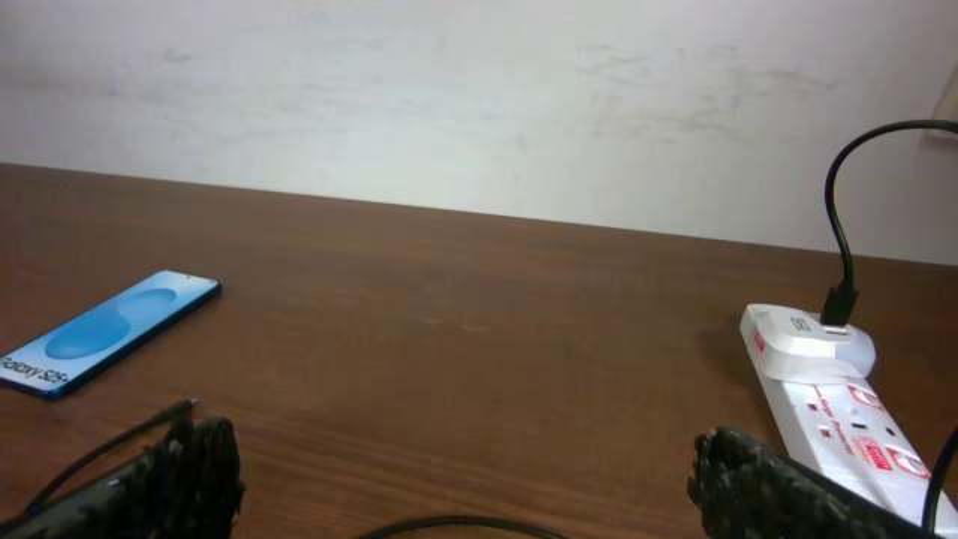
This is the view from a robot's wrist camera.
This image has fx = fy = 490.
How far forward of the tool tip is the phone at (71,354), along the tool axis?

23.0 cm from the fingertips.

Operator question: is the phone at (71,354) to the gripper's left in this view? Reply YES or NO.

YES

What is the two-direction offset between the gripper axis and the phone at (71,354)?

Move 30.7 cm left and 13.9 cm down.

